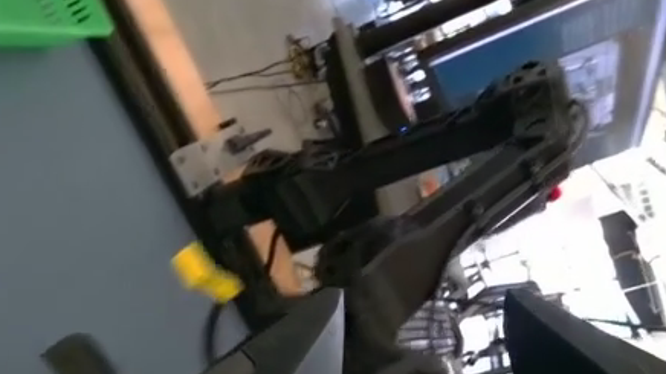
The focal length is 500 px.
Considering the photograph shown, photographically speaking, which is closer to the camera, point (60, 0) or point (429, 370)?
point (429, 370)

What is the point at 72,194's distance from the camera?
44.6cm

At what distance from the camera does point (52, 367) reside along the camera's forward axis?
10.81 inches

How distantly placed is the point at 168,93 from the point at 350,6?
4566mm

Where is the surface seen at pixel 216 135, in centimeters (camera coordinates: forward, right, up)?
(66.4, -14.9, 6.6)

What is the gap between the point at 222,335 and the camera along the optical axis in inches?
21.59

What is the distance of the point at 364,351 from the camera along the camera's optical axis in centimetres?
26.8

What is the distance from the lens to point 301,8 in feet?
13.879

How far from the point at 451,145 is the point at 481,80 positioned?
0.459 m

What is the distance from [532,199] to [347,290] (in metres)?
0.180

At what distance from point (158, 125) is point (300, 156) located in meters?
0.158

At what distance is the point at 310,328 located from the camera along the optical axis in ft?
0.266

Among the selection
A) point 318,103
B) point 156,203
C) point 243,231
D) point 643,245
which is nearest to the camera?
point 156,203

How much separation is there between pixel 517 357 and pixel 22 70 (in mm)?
487

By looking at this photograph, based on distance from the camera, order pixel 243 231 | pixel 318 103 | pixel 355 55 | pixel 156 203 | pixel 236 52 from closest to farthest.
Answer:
1. pixel 156 203
2. pixel 243 231
3. pixel 355 55
4. pixel 236 52
5. pixel 318 103

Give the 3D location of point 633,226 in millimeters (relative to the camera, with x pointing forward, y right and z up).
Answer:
(4497, 2897, -377)

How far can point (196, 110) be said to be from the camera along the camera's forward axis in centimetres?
66.2

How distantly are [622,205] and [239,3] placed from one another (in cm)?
387.8

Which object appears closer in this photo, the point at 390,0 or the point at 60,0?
the point at 60,0

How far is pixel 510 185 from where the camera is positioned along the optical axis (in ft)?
1.223

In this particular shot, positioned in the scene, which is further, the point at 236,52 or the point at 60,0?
the point at 236,52

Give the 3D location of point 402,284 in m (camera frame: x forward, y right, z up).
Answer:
(0.337, 0.049, -0.068)

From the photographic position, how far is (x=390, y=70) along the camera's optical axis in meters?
0.997
